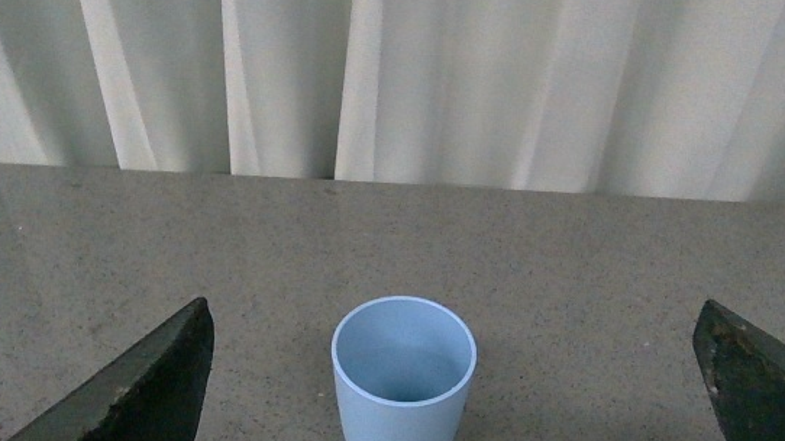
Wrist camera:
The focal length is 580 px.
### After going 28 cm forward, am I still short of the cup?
no

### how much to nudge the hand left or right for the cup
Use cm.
left: 0.3

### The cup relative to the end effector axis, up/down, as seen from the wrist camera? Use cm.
down: 19.8

